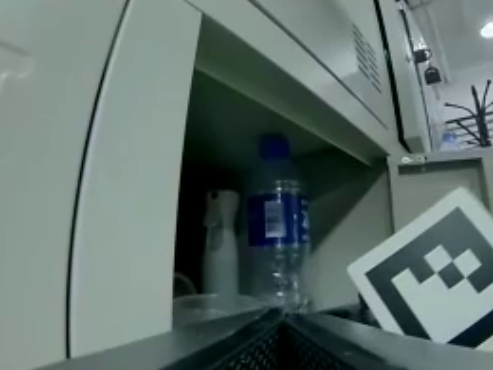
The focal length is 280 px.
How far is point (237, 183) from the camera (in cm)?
41.5
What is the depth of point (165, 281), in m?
0.078
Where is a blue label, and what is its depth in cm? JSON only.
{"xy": [279, 221], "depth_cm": 25.7}
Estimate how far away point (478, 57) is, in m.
4.530
